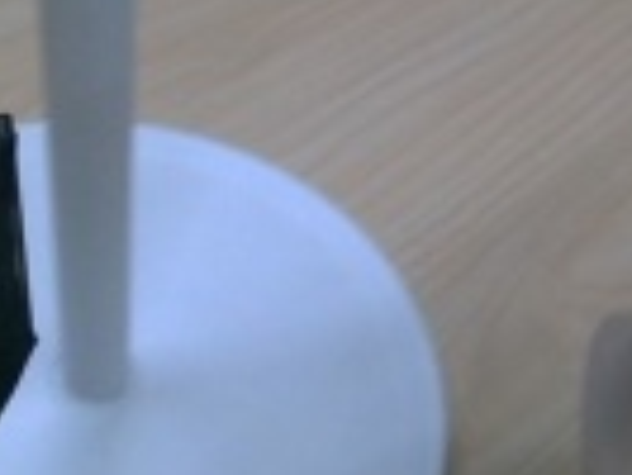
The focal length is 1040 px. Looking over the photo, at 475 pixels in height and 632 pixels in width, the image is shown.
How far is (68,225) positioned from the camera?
244mm

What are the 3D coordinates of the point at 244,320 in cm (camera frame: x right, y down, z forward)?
(-2.2, 2.6, 32.6)

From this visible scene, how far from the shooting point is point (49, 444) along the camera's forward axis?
288 millimetres

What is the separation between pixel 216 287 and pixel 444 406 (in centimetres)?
8.2

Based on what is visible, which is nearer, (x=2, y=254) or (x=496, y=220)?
(x=2, y=254)

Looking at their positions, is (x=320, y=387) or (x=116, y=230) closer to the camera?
(x=116, y=230)

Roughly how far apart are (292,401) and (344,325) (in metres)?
0.03

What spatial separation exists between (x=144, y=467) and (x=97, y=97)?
121 mm

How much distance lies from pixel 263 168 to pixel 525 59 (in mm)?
154

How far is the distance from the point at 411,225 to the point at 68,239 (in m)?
0.16

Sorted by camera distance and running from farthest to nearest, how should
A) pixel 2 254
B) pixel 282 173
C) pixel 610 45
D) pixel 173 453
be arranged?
pixel 610 45 > pixel 282 173 > pixel 173 453 > pixel 2 254

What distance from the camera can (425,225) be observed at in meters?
0.38

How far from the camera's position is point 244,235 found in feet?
1.14

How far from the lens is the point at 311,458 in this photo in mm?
300

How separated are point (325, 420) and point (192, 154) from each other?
0.11m

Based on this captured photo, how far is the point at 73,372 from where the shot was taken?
29.3cm

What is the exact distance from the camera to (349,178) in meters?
0.39

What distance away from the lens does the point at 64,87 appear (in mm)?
208

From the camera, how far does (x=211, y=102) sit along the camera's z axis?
0.40 meters

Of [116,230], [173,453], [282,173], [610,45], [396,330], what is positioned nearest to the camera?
[116,230]

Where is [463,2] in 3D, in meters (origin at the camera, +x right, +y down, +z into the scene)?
(0.070, -0.111, 0.479)

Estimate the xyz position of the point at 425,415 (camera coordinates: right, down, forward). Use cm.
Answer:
(3.3, 5.3, 31.4)
